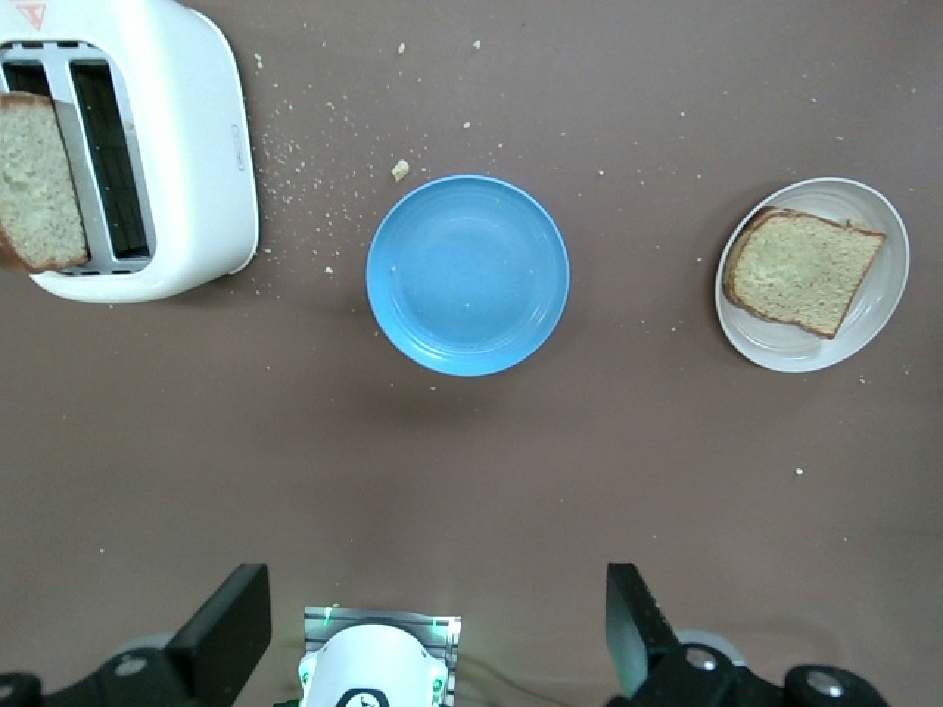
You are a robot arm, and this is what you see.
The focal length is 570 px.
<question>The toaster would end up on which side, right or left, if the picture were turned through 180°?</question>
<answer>Right</answer>
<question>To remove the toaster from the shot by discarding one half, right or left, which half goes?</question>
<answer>Left</answer>
